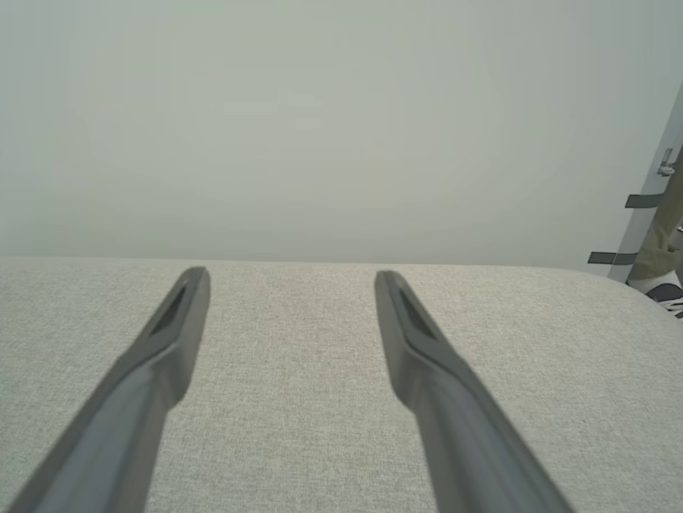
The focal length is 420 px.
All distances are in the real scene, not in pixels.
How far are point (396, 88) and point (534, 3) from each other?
17.8 cm

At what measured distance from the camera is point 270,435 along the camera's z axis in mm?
272

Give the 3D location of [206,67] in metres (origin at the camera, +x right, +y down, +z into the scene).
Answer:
(-0.188, -0.266, 0.554)

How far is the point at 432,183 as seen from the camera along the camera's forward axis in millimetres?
631

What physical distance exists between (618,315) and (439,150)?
29.5 centimetres

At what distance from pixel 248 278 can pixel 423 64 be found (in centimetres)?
35.5

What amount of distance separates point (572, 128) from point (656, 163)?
0.127 m

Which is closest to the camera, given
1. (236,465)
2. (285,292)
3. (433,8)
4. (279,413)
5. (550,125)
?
(236,465)

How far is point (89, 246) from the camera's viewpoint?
725 mm

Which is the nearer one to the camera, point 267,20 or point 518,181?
point 267,20

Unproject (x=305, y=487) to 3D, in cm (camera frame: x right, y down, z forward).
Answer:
(-2.2, 13.5, 24.7)

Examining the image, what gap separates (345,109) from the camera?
22.82 inches

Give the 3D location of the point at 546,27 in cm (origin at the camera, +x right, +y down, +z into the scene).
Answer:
(24.4, -27.4, 52.2)

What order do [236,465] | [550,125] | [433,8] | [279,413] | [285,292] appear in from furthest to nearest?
1. [550,125]
2. [433,8]
3. [285,292]
4. [279,413]
5. [236,465]

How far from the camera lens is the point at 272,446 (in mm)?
266

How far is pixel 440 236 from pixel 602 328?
292 millimetres

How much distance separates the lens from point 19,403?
0.270 m

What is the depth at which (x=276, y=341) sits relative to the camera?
35.0cm

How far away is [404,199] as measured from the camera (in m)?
0.645

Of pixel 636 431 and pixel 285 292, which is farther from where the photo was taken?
pixel 285 292

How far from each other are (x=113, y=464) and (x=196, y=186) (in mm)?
642

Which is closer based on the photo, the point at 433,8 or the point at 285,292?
the point at 285,292

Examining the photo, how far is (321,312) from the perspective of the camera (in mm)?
393
